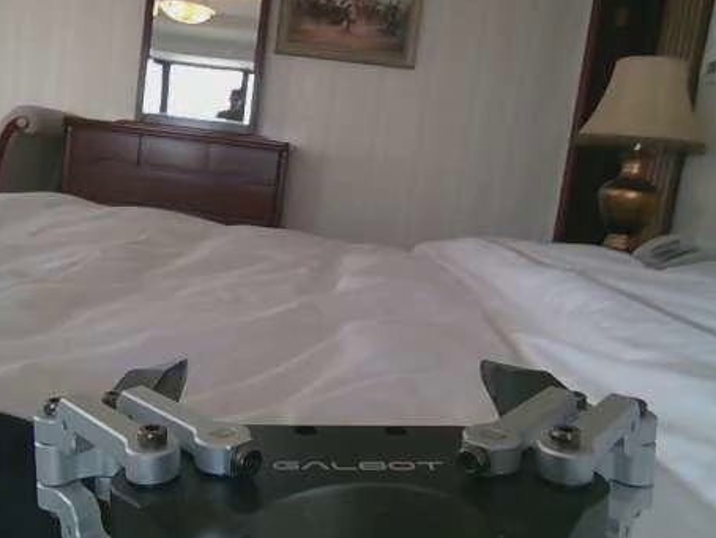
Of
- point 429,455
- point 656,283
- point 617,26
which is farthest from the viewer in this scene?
point 617,26

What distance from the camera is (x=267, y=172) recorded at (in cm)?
309.7

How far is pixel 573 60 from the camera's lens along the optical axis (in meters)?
3.568

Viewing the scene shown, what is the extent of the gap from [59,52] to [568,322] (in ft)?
11.521

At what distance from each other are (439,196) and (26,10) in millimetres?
2645

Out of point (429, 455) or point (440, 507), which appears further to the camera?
point (429, 455)

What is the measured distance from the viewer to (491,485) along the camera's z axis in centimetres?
12.6

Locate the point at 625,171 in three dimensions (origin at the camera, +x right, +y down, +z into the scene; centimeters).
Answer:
(99.9, -37.0, 238.0)

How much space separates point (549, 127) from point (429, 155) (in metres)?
0.708

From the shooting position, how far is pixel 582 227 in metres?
3.531

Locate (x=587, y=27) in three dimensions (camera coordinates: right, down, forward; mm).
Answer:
(1304, -1378, 3540)

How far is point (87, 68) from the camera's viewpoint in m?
3.413

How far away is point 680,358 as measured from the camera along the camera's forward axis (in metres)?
0.632

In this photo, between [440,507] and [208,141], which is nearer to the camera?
[440,507]

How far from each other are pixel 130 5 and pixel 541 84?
2414mm

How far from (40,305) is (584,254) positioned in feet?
3.311

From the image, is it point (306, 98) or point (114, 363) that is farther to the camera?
point (306, 98)

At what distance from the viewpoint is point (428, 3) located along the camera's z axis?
3466 mm

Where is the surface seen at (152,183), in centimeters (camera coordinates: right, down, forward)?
(-105.5, -43.6, 307.3)

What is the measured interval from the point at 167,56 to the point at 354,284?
2.931 m

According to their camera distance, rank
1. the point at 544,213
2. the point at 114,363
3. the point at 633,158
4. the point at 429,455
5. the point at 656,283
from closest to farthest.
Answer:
the point at 429,455
the point at 114,363
the point at 656,283
the point at 633,158
the point at 544,213

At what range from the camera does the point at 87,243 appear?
1.001 m

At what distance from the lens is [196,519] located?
0.354 feet
